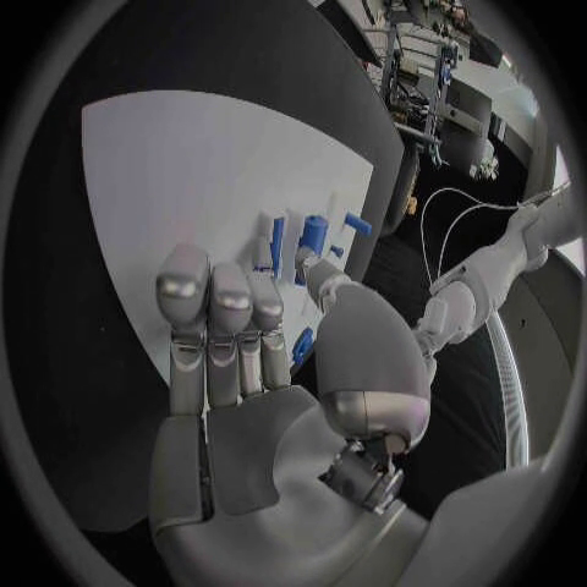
The distance from the camera to the spot at pixel (312, 136) is 13.0 centimeters.
The spot at pixel (308, 182) appears at a camera distance of 15.4 centimeters.
Between the spot at pixel (372, 184) and the spot at pixel (402, 247), the one that lies farther from the camera is the spot at pixel (402, 247).
Between the spot at pixel (190, 232) and the spot at pixel (366, 166), the greater distance from the camera belongs to the spot at pixel (366, 166).
The camera depth at the spot at pixel (257, 158) is 10.4 centimeters.
